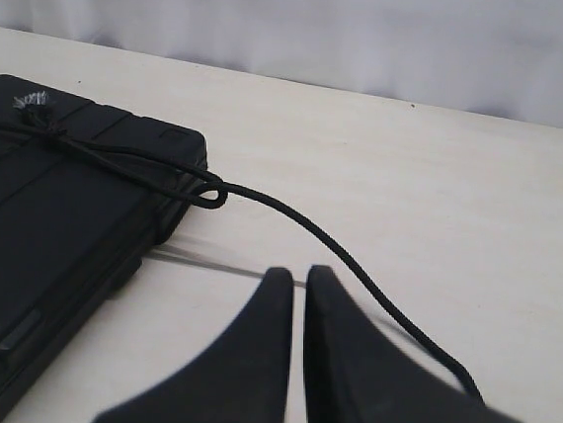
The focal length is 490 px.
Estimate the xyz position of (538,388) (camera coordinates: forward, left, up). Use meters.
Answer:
(0.325, -0.168, -0.115)

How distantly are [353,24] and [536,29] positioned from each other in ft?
0.73

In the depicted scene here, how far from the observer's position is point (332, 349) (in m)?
0.08

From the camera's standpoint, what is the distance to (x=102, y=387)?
28.7cm

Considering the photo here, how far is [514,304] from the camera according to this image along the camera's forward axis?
38.5 centimetres

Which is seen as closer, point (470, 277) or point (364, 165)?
point (470, 277)

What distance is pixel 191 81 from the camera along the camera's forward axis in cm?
63.3

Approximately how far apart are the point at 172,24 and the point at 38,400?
51.4 cm

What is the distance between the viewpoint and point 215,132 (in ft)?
1.76

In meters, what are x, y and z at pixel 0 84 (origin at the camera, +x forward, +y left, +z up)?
(0.419, 0.241, 0.109)

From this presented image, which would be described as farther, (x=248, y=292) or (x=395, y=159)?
(x=395, y=159)

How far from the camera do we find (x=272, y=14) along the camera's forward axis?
62.2cm

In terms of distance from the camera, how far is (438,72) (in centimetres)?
64.1

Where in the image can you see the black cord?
(297,221)

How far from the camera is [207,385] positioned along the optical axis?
0.217ft

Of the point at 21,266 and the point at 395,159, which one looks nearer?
the point at 21,266

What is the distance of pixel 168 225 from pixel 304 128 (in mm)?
249

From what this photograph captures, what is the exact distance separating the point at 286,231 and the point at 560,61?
44.8cm
